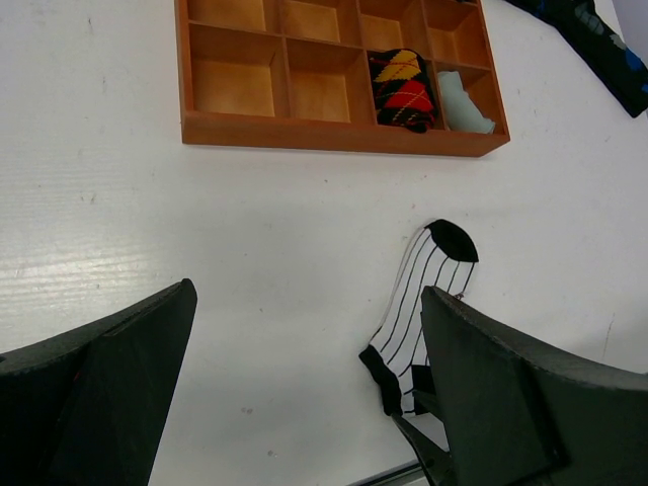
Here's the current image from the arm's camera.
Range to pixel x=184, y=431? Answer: Pixel x=184, y=431 sits about 12.1 in away.
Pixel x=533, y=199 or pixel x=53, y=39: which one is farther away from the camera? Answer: That would be pixel x=533, y=199.
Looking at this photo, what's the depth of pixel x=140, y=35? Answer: I'd say 14.0 in.
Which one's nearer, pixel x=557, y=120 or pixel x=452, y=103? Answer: Looks like pixel x=452, y=103.
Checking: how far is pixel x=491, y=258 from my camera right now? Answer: 18.1 in.
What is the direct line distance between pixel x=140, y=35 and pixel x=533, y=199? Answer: Close to 18.9 in.
